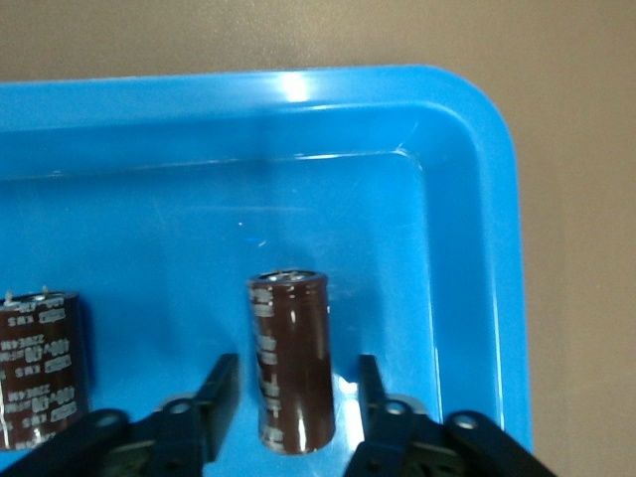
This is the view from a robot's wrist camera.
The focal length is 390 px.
- How far do the arm's fingertips sit from the brown electrolytic capacitor at [288, 298]? Tell me briefly.
- 5.7 centimetres away.
- What's the left-right, up-down, front-back correction to get the jaws on the tray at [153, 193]? Tell me briefly.
- Travel 5.5 centimetres left, 8.2 centimetres up and 0.8 centimetres back.
